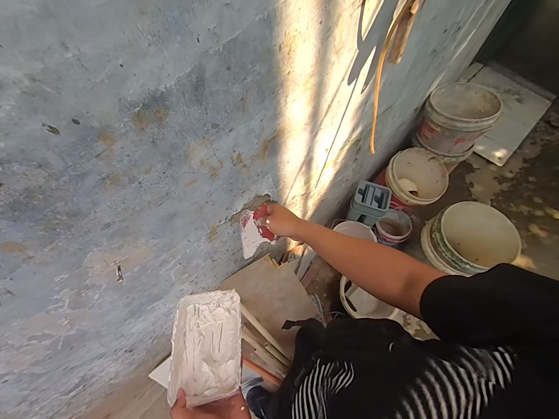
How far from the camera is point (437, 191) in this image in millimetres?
1446

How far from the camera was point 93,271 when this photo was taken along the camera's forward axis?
1.299 feet

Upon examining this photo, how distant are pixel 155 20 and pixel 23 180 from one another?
0.687 feet

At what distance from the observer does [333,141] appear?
2.550ft

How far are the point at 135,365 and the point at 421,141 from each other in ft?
5.73

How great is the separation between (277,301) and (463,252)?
1053 mm

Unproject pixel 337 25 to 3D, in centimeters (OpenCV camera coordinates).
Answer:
(10.5, -33.1, 43.2)

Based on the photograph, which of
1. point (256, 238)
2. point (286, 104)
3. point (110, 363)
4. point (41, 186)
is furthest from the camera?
point (110, 363)

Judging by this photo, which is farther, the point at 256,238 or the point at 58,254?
the point at 256,238

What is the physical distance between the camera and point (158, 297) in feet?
2.03

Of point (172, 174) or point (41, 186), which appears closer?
point (41, 186)

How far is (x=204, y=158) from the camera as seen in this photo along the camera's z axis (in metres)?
0.41

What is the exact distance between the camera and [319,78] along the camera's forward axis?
49.6 centimetres

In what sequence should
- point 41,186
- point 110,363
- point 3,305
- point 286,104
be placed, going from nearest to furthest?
point 41,186 < point 3,305 < point 286,104 < point 110,363

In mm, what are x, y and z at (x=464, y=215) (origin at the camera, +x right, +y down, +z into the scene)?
(897, 30, 1164)

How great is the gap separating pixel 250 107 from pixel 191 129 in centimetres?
11.4

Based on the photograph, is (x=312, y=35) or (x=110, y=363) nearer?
(x=312, y=35)

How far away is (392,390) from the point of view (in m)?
0.25

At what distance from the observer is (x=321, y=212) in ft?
4.47

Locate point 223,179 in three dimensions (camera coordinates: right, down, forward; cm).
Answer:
(-11.4, -6.0, 49.0)

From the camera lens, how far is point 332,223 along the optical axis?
4.760 ft

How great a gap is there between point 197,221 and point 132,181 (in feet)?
0.64

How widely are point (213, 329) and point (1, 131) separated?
1.346 ft
